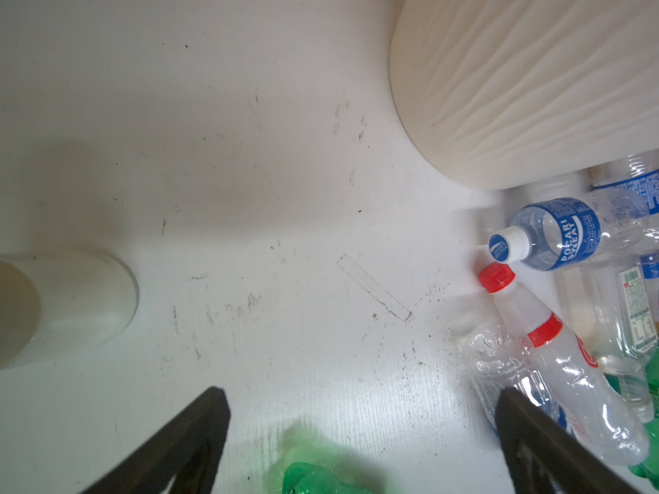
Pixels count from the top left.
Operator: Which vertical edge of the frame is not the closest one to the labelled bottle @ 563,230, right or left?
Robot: left
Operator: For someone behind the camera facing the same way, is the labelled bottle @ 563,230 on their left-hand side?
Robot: no
